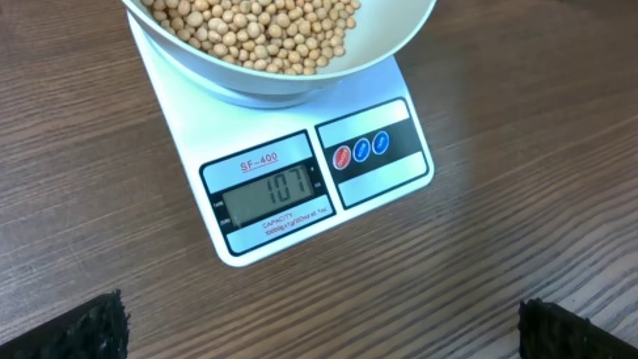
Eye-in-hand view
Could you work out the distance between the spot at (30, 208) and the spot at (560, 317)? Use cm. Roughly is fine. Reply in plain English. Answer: The straight-line distance between the spot at (30, 208) and the spot at (560, 317) is 25 cm.
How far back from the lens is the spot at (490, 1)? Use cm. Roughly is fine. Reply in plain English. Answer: Relative to the camera, the spot at (490, 1) sits at a depth of 34 cm.
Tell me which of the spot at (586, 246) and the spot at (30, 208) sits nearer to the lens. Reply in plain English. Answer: Between the spot at (586, 246) and the spot at (30, 208), the one more in the foreground is the spot at (30, 208).
